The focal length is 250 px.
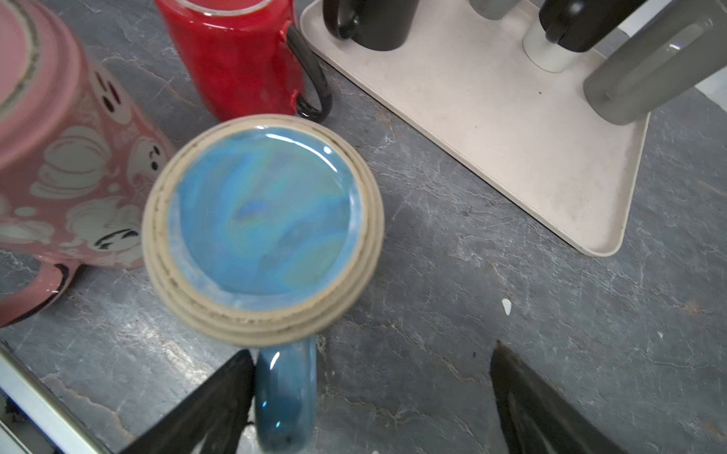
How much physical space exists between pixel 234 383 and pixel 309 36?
30.0 cm

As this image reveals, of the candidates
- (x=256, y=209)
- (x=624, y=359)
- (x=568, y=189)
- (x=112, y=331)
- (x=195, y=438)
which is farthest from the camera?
(x=568, y=189)

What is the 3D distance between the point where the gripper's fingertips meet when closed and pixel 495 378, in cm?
4.8

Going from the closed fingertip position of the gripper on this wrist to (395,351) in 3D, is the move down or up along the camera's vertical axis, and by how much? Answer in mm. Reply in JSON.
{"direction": "down", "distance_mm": 41}

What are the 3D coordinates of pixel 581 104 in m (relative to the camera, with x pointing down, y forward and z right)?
(-0.138, 0.323, 0.268)

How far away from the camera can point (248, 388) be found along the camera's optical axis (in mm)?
95

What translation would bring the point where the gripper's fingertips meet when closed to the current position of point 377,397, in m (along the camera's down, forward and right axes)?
(0.066, 0.085, 0.005)

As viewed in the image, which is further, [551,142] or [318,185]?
[551,142]

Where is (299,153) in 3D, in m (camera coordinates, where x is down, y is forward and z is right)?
(-0.024, 0.097, -0.026)

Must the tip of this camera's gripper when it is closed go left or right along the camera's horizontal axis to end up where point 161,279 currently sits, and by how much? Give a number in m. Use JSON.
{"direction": "left", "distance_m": 0.064}

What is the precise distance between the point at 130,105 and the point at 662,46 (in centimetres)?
43.0

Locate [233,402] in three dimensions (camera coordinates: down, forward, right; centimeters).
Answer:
(5.6, 8.4, -4.5)

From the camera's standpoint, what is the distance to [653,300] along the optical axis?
0.252 metres

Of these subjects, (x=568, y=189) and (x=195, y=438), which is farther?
(x=568, y=189)

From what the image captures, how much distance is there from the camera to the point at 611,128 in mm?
319

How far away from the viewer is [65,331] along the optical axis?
160mm

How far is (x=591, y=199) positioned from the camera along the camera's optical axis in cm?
27.3

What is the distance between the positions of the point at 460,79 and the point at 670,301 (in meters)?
0.305

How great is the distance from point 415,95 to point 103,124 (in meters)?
0.250

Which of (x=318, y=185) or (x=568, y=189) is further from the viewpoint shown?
(x=568, y=189)

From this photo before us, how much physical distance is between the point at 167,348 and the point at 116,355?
2.8cm

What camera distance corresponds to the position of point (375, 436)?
0.567 feet

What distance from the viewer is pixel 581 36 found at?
0.887 feet

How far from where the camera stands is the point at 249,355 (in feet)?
0.310

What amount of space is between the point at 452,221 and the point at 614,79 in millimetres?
255

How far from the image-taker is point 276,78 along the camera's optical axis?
18.9 cm

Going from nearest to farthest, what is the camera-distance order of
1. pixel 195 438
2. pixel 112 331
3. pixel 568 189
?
pixel 195 438 → pixel 112 331 → pixel 568 189
